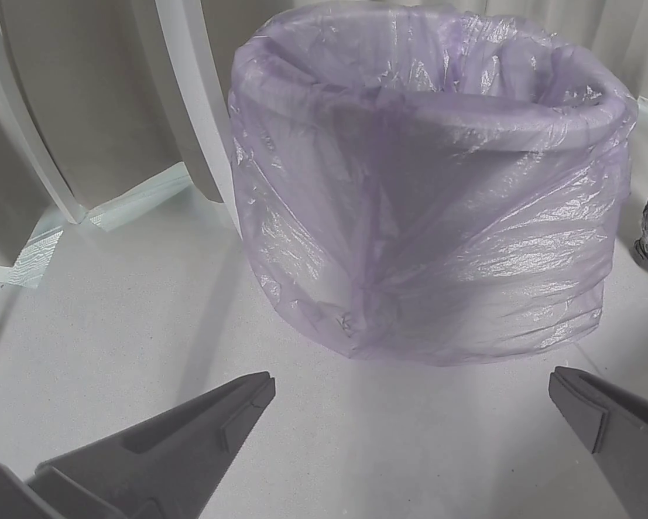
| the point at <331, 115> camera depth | 4 in |
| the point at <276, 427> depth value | 10 in |
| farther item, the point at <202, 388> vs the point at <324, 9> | the point at <202, 388> |
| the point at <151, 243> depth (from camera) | 17 in |
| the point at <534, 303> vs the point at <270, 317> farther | the point at <270, 317> |
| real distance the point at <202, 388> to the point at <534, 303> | 12 in |
